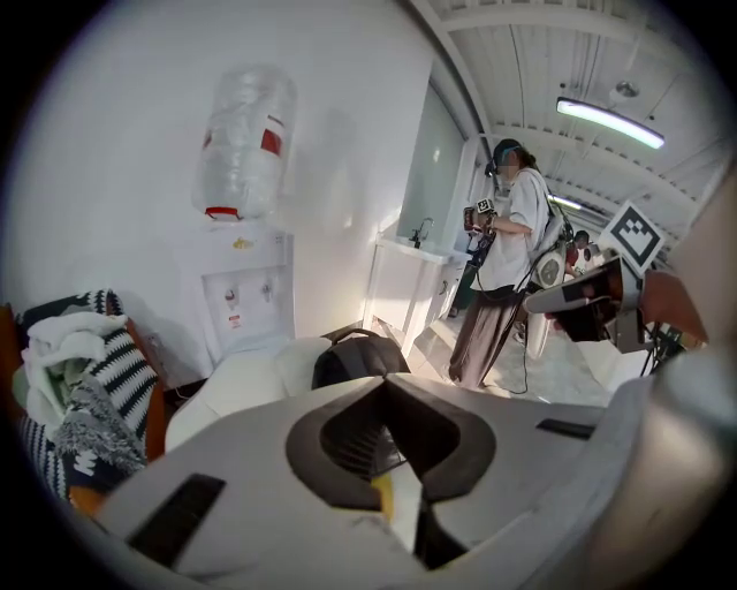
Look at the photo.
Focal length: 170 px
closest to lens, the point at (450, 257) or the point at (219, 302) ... The point at (219, 302).
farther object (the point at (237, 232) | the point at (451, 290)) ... The point at (451, 290).
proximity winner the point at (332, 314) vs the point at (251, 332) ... The point at (251, 332).
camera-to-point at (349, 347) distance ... 44.3 cm.
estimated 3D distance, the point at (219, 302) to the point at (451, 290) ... 168.6 cm.
